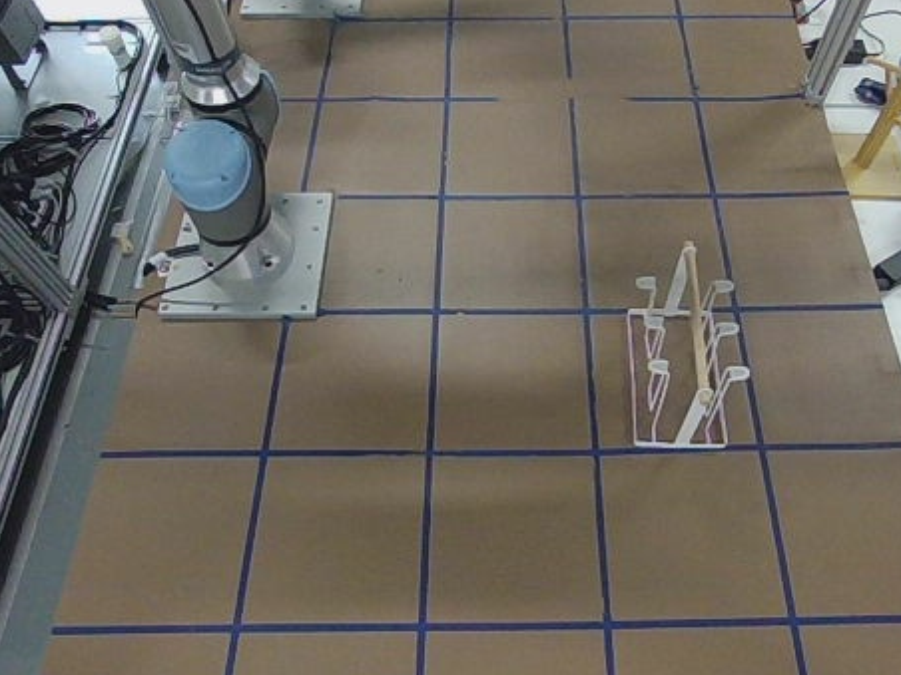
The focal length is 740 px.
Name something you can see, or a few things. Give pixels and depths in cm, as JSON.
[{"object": "wooden mug tree stand", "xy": [874, 162], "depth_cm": 140.6}, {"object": "white wire cup rack", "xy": [680, 379], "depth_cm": 111.5}]
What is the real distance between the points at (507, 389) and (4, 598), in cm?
145.5
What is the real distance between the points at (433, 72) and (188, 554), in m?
0.983
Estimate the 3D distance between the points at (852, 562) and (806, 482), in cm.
11.7
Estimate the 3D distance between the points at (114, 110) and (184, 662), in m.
1.991
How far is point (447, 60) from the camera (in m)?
1.477
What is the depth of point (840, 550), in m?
0.986
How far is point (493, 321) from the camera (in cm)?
117.2
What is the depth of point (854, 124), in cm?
148.4
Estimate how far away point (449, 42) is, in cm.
150.8
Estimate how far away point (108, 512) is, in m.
1.025
